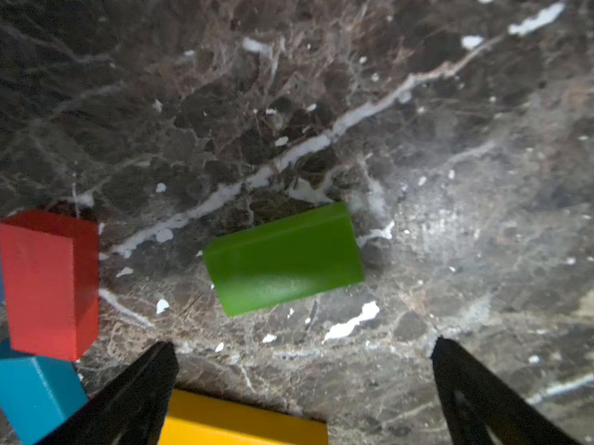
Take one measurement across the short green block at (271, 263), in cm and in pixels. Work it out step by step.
Real span ≈ 5.9 cm
Edge pixels: (211, 280), (355, 240)
Span in pixels = √((355 - 211)² + (280 - 240)²) = 149 px
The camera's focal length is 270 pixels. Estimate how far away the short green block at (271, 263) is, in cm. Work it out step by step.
Distance from the camera = focal length · real span / span in pixels = 270 · 5.9 / 149 = 10.7 cm
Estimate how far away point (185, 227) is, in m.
0.12
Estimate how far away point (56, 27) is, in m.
0.10
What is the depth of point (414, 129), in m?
0.10
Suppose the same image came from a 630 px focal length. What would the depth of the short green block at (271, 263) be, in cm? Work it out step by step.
Distance from the camera = focal length · real span / span in pixels = 630 · 5.9 / 149 = 24.9 cm
